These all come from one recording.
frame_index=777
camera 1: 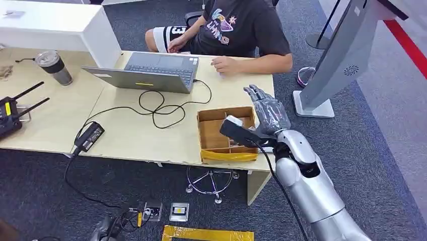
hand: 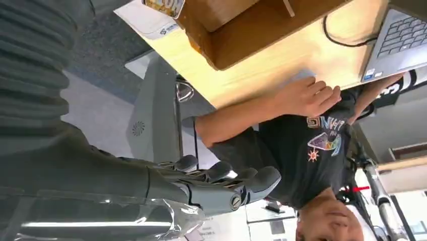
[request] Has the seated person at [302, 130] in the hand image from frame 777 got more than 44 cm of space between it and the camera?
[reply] yes
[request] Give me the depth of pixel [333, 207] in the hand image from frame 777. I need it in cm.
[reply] ~61.5 cm
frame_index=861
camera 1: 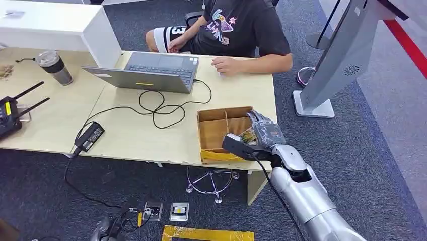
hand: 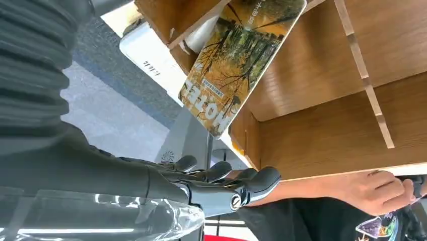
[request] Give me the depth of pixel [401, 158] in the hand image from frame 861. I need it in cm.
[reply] ~14.8 cm
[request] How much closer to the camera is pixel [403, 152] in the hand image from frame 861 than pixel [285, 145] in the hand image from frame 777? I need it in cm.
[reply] 52.6 cm
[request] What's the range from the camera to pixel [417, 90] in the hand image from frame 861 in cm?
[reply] ~16.3 cm
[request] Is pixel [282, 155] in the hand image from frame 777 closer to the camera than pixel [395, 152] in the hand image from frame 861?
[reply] no
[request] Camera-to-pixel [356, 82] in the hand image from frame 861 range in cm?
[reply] ~18.6 cm
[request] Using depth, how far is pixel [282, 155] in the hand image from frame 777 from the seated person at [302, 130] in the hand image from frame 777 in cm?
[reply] ~9.8 cm
